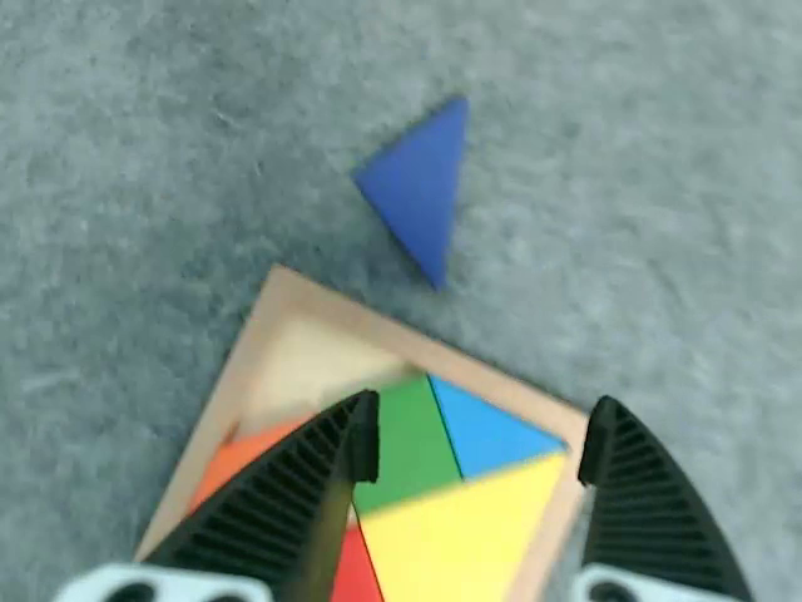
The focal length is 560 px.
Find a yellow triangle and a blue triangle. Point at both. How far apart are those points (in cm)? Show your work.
Yellow triangle: at (453, 544), depth ≈ 17.5 cm
Blue triangle: at (491, 439), depth ≈ 17.7 cm
Offset in the image plane ≈ 3.4 cm
Depth offset = 17.7 − 17.5 = 0.2 cm
Total distance = √(offset in the image plane² + depth offset²) = √(3.4² + 0.2²) = 3.4 cm
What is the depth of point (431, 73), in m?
0.203
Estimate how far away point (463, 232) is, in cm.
19.5
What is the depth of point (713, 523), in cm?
8.3
